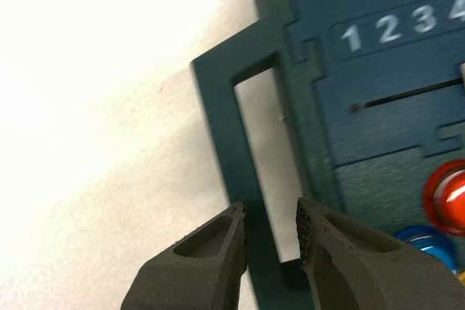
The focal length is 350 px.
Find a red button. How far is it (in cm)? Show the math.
Position in the image: (462, 188)
Edges: (463, 159), (463, 235)
Span in pixels = 235 − 159 = 76 px
Physical span ≈ 3.1 cm
Depth = focal length × physical span / span in pixels = 350 × 3.1 / 76 = 14.3 cm
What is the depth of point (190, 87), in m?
0.236
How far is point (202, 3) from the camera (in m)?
0.231
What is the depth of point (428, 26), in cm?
14.3
